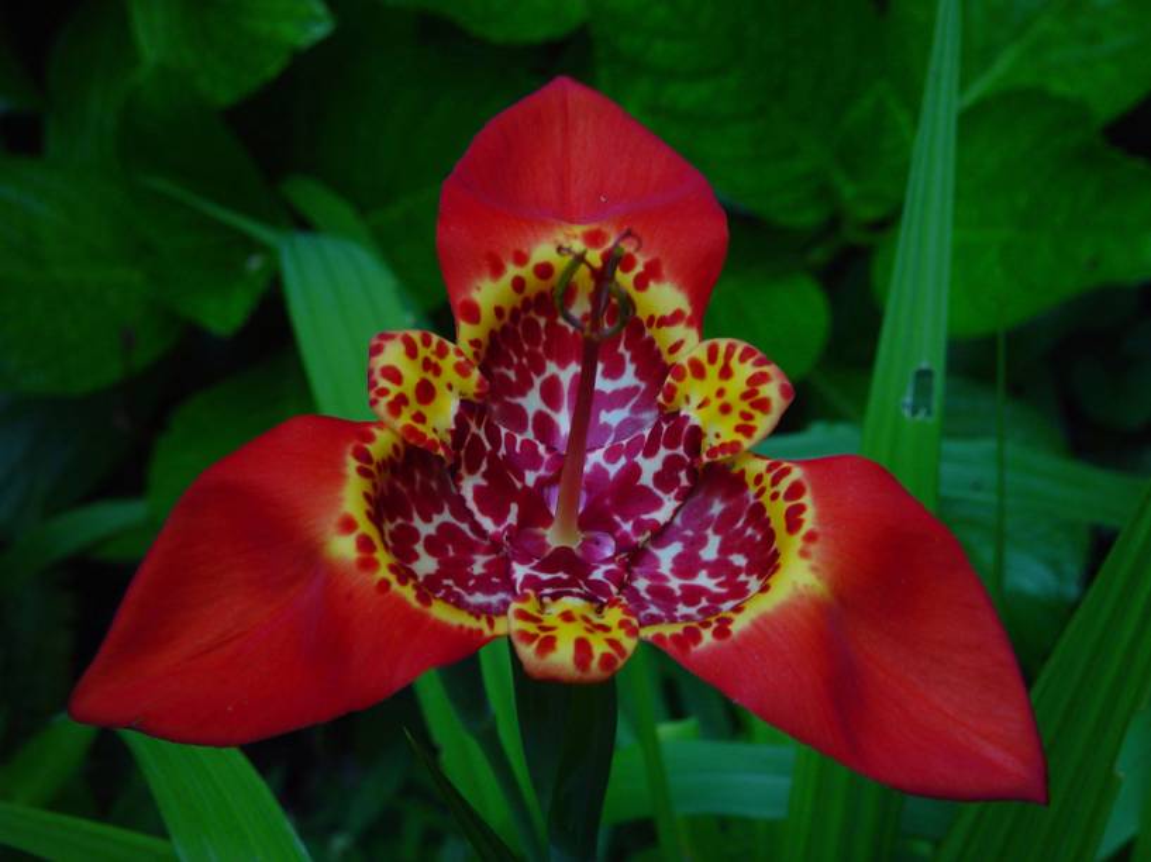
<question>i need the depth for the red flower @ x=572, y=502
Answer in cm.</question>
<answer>Roughly 25 centimeters</answer>
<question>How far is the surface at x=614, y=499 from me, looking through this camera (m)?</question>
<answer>Roughly 0.27 meters</answer>
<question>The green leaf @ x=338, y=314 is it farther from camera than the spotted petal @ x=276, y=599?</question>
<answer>Yes</answer>
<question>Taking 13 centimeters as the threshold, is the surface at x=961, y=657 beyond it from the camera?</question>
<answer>Yes</answer>
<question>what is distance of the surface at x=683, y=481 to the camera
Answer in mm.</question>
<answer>Roughly 268 millimeters</answer>
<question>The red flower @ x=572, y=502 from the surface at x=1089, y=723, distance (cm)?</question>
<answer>Roughly 8 centimeters</answer>
